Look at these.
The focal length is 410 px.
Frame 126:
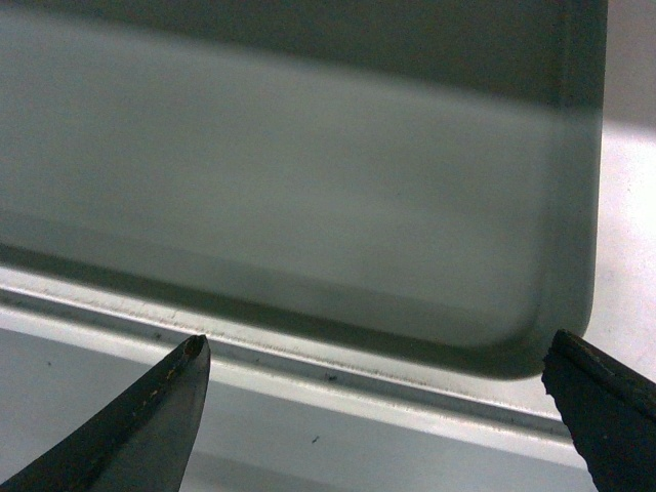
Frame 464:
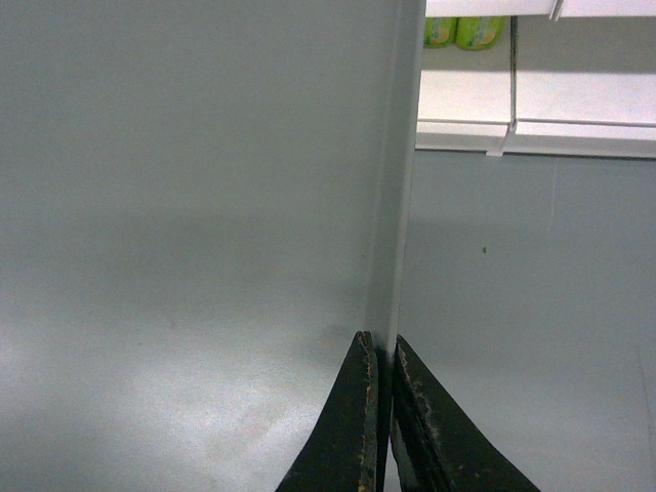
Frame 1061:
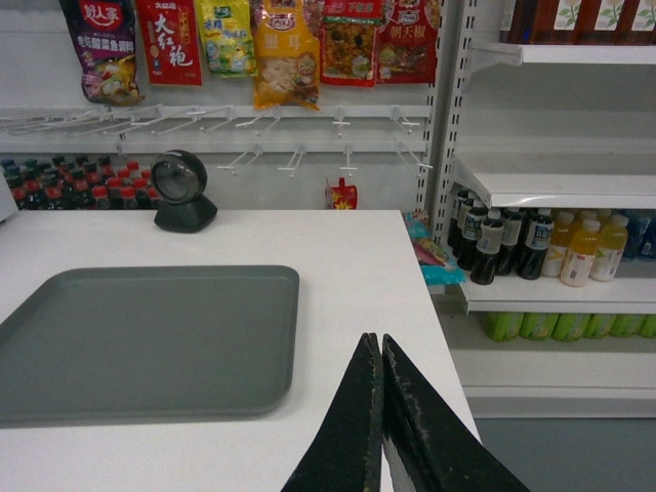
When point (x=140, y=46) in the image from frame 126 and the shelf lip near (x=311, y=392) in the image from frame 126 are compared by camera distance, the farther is point (x=140, y=46) in the image from frame 126.
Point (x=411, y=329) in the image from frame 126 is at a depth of 15.5 centimetres.
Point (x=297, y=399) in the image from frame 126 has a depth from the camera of 15.5 centimetres.
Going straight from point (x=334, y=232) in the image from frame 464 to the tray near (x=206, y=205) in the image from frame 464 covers 3.9 centimetres.
